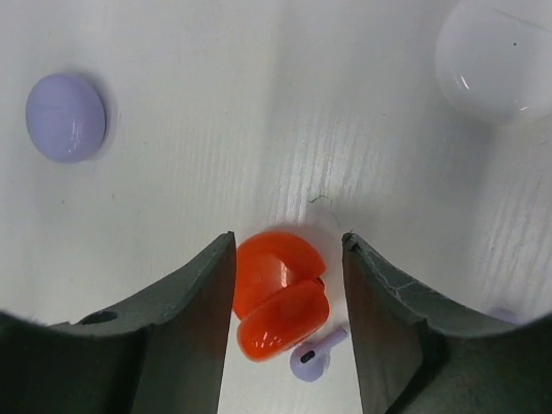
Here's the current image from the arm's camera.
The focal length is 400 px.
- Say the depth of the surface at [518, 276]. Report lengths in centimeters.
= 14.9
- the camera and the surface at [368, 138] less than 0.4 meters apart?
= yes
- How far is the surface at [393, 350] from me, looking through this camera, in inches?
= 3.1
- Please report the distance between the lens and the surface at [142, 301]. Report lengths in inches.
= 3.4
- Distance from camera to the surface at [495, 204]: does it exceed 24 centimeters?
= no
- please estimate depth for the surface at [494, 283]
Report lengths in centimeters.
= 15.3
